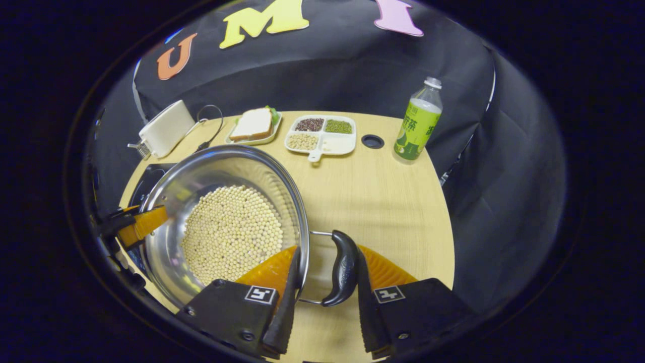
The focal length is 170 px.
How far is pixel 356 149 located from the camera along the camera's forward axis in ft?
1.170

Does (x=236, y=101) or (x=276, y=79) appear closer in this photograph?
(x=276, y=79)

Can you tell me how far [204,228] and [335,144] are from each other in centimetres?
31.4

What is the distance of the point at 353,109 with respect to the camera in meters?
0.560

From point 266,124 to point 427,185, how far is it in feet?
1.361

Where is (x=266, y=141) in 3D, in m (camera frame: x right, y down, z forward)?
(-0.143, -0.125, 0.375)

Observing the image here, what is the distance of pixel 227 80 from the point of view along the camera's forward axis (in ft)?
1.421

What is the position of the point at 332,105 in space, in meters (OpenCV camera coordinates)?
(0.033, -0.345, 0.551)

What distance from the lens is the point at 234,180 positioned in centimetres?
21.6

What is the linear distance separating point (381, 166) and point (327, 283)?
0.268m

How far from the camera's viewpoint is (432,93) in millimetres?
185

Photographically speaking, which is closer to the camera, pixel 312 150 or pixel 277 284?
pixel 277 284

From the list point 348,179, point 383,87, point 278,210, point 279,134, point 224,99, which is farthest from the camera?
point 224,99

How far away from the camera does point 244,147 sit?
0.181 metres

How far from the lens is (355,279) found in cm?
9.9

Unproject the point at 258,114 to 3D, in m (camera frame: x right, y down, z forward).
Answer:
(-0.190, -0.233, 0.403)

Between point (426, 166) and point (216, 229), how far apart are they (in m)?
0.429

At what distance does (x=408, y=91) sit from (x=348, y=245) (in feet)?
2.073

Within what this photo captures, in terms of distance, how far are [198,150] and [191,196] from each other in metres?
0.258

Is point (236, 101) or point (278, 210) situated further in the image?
point (236, 101)

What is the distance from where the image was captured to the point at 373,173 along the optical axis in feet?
1.030

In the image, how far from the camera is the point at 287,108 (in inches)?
22.53

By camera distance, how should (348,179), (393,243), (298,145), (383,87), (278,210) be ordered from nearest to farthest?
(278,210) < (393,243) < (348,179) < (298,145) < (383,87)
